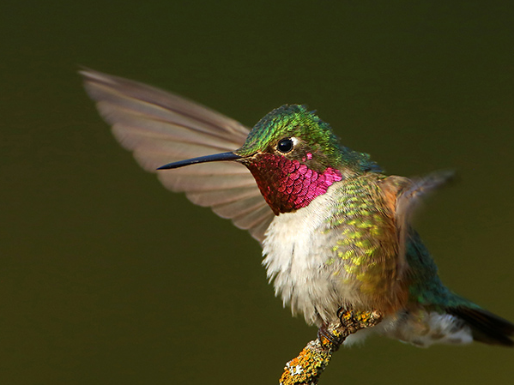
Estimate how far the spot at (218, 191) lies from the hummingbird at (305, 213) in the physical scene. (in m) No need to be exact. Leave out the unit. Answer: 0.04
Give an estimate of the distance between the spot at (290, 147) and the spot at (438, 330). (in m) No need to be exact. Leave out the unit. Answer: 0.05
Tell me if the spot at (290, 147) is beyond 0.5 metres from the camera. Yes or no? Answer: No.
distance from camera to the hummingbird? (in m) No need to be exact. Leave out the unit. Answer: 0.22
Check whether the distance from the camera to the spot at (438, 330) is below 0.38 metres. Yes or no? Answer: Yes.
Which of the spot at (261, 159) or the spot at (218, 191) is the shorter distance from the camera? Answer: spot at (261, 159)
